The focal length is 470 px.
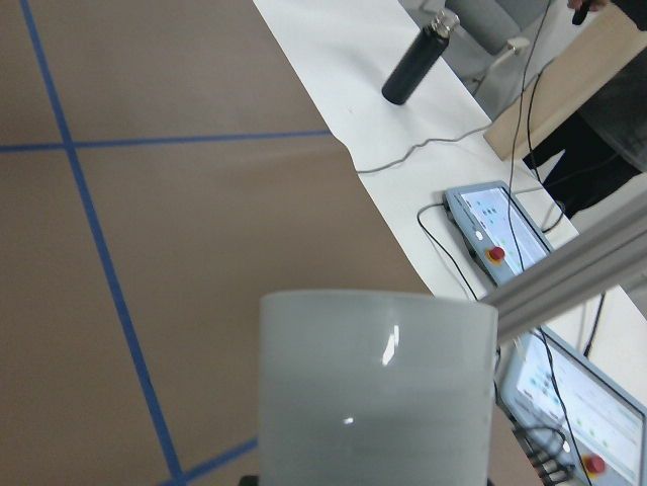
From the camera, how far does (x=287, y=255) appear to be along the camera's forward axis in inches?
23.80

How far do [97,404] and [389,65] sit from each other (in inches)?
42.28

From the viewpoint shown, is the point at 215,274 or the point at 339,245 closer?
the point at 215,274

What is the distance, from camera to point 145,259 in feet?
1.695

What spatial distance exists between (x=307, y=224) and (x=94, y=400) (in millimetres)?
338

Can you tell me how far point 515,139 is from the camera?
1167mm

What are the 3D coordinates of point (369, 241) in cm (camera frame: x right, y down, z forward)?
(6.5, 0.0, 68.2)

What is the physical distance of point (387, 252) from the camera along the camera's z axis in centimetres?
68.6

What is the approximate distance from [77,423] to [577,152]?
1502 millimetres

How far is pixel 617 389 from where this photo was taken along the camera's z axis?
33.64 inches

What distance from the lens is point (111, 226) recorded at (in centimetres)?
52.1

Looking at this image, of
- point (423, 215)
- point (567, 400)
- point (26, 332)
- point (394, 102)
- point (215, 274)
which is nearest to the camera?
point (26, 332)

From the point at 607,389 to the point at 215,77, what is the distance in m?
0.868

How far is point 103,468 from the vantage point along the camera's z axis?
0.396m

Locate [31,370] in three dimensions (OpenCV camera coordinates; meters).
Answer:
(-0.259, 0.114, 0.413)

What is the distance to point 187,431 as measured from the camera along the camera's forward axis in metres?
0.440

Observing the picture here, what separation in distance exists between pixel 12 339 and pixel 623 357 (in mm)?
1062

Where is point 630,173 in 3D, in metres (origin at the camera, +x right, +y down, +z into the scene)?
(0.910, -0.202, 1.387)

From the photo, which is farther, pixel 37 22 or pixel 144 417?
pixel 37 22

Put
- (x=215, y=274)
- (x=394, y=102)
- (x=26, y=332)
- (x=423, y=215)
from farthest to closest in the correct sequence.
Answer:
1. (x=394, y=102)
2. (x=423, y=215)
3. (x=215, y=274)
4. (x=26, y=332)

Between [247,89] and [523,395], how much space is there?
66.1 cm

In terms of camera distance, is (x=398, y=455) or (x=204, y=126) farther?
(x=204, y=126)

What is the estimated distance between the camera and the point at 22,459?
0.375 meters
